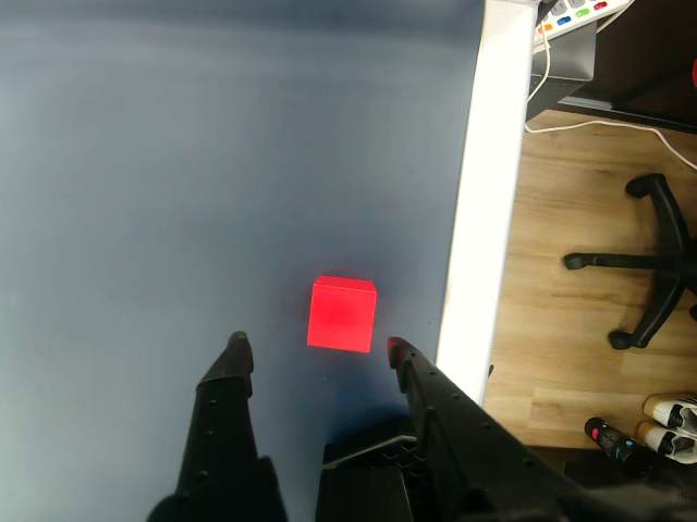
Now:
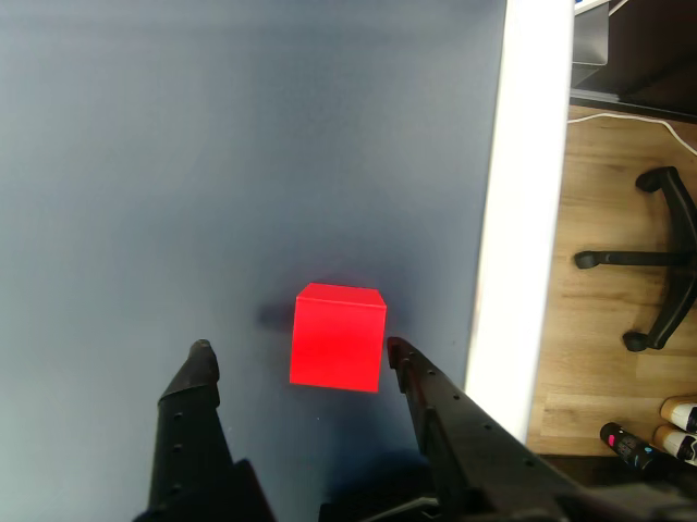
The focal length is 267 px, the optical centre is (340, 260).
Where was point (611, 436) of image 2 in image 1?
[595, 430]
